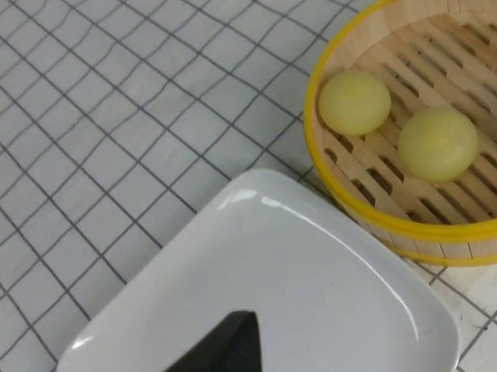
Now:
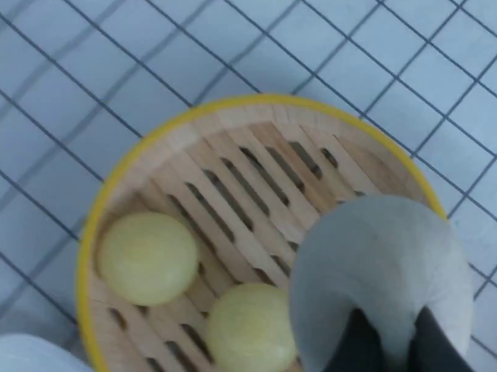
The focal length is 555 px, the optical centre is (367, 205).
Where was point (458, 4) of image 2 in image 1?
out of view
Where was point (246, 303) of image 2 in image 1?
[430, 113]
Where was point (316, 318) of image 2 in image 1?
moved
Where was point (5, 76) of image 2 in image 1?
[252, 27]
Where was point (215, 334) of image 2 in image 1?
[407, 138]
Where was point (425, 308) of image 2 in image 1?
on the gripper
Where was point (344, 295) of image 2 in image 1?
moved
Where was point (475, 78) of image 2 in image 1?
out of view
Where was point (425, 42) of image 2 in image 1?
out of view
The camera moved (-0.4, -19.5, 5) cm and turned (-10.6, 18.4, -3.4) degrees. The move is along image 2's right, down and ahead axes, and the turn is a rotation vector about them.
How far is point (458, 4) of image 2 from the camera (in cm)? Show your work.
Match in image 1: out of view, so can't triangulate
Depth ≈ 45.3 cm
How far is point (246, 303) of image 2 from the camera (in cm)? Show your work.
Match in image 1: (430, 113)
Lens distortion: small
Without the rotation = (430, 113) rotated by (10.6, -18.4, 3.4) degrees = (257, -1)
Shift in y = -1 − 303 = -304 px
Pixels from centre = -1 − 205 = -206 px
Depth = (focal length × move down − pixels from centre × move ahead) ÷ shift = (555 × (-19.5) − (-206) × 5) ÷ (-304) = (-10822.5 − (-1030)) ÷ (-304) = -9792.5 ÷ (-304) = 32.2 cm
